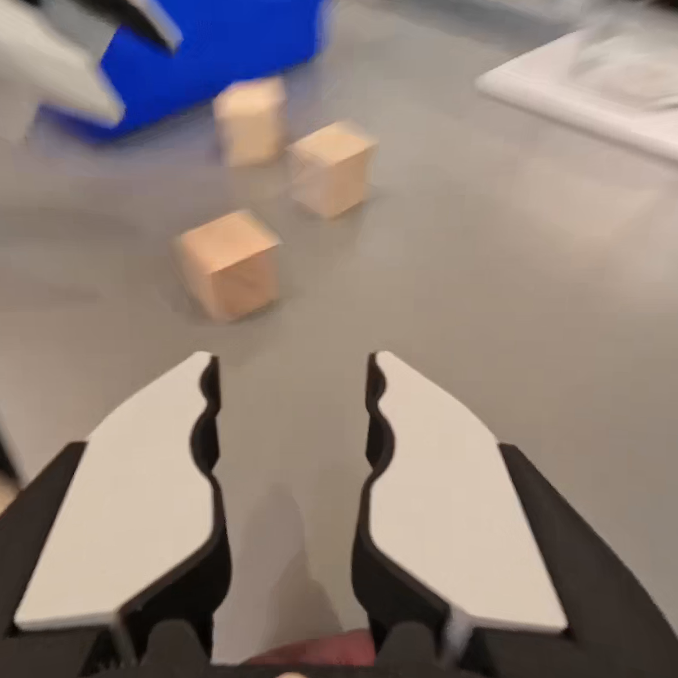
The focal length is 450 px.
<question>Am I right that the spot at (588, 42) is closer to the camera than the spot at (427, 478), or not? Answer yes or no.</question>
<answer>No.</answer>
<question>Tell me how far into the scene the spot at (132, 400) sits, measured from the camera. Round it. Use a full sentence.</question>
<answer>The distance from the camera to the spot at (132, 400) is 10 cm.</answer>
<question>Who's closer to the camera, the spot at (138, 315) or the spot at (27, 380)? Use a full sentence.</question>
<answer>The spot at (138, 315) and the spot at (27, 380) differ in depth, and the closer of them is the spot at (27, 380).</answer>
